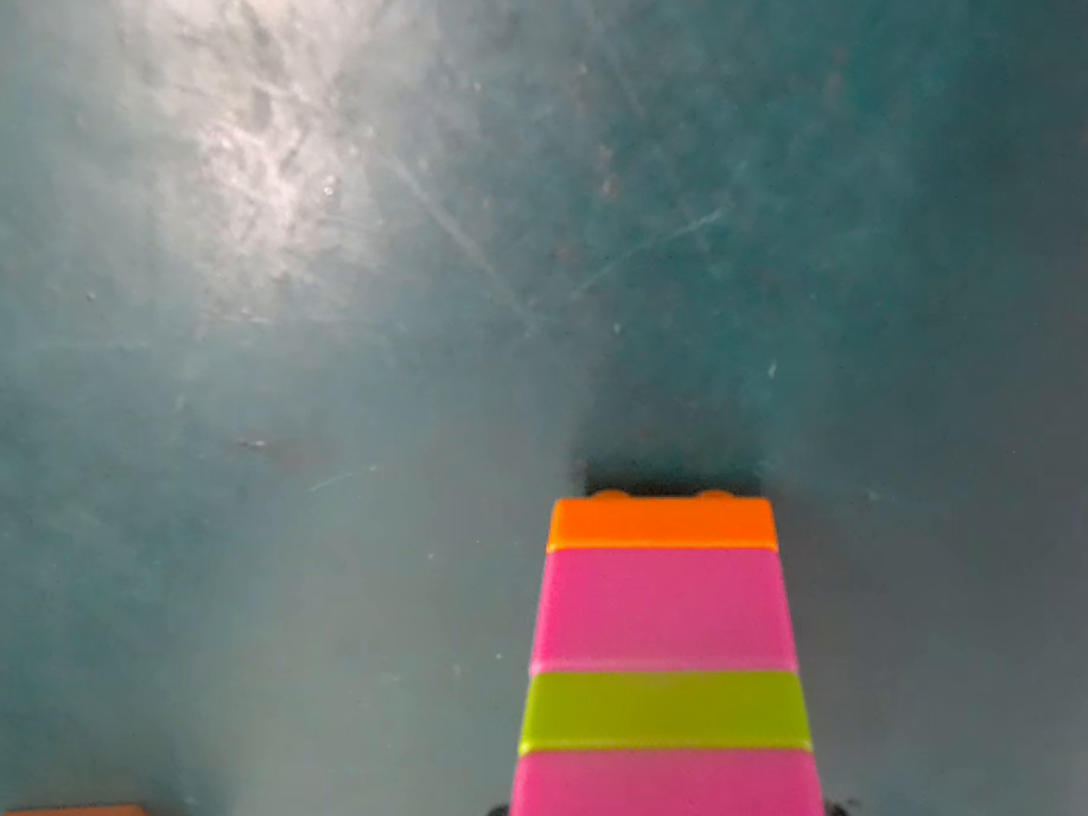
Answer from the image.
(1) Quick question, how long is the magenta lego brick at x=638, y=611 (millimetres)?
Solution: 31
